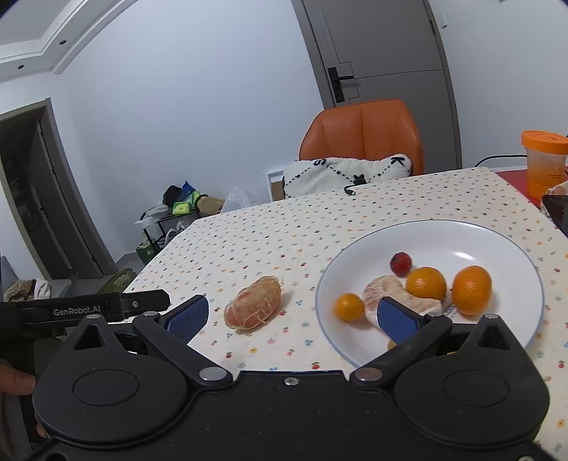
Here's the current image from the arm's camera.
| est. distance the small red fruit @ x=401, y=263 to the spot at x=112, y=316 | 25.5 cm |
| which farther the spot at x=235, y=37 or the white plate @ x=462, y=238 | The spot at x=235, y=37 |
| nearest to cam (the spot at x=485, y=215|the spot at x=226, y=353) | The spot at x=226, y=353 |
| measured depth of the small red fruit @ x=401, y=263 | 24.8 cm |
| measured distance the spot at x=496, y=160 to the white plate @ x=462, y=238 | 120.5 cm |
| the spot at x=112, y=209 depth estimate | 219.9 cm |
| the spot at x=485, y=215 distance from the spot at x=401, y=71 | 145.3 cm |
